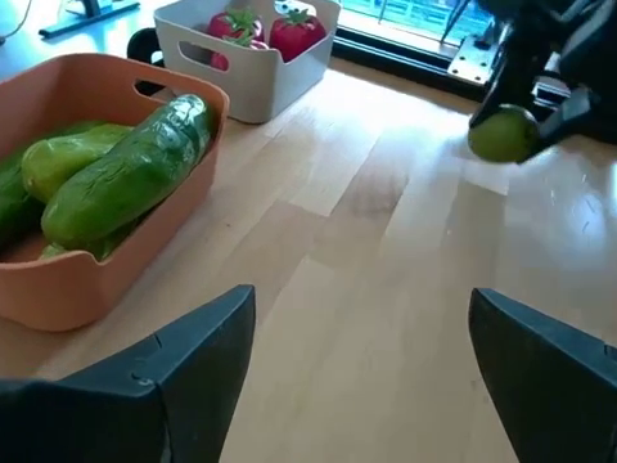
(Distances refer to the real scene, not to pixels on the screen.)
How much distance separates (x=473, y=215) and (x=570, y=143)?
0.728 ft

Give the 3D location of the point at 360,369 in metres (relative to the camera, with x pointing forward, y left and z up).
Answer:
(0.254, -0.032, -0.085)

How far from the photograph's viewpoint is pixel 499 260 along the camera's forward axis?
33.6 centimetres

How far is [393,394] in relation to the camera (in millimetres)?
246

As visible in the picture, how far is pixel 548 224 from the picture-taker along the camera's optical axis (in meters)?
0.38

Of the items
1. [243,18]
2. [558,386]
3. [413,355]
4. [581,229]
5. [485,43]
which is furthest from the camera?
[485,43]

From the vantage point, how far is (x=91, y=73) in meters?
0.34

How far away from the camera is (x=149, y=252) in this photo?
279 mm

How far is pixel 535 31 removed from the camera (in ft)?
0.95

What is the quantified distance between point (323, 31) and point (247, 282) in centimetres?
35.5

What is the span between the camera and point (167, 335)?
0.08 m

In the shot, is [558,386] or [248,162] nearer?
[558,386]

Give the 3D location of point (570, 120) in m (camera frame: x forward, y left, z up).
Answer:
(0.313, -0.201, 0.085)

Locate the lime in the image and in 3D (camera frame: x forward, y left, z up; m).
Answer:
(503, 133), at (0.342, -0.162, 0.082)

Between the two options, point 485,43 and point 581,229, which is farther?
point 485,43

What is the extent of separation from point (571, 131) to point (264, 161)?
0.26 meters

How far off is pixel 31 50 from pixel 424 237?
2.86m

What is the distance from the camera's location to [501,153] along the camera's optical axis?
35.4cm
